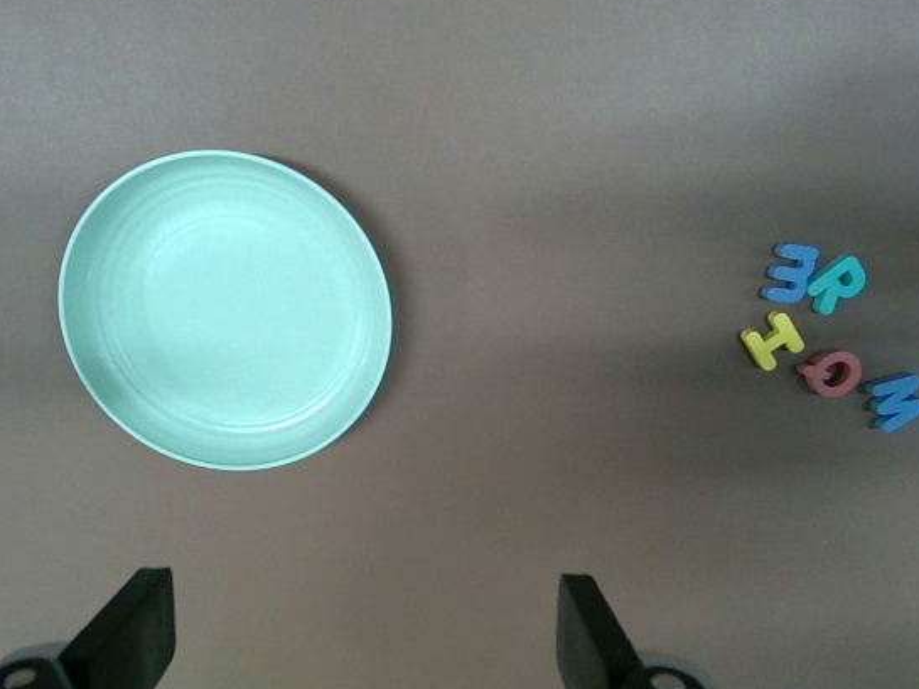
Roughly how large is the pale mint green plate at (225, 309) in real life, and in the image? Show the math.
Actual size: about 19.7 cm
Opposite edges: (59, 309), (390, 309)
Size in pixels = 390 - 59 = 331 px
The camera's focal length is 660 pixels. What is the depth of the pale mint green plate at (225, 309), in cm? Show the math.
Depth = focal length * actual size / size in pixels = 660 * 19.7 / 331 = 39.3 cm
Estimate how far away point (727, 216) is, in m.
0.402
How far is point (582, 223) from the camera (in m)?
0.402
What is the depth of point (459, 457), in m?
0.453
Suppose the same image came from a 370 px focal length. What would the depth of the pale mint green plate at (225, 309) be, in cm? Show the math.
Depth = focal length * actual size / size in pixels = 370 * 19.7 / 331 = 22.0 cm
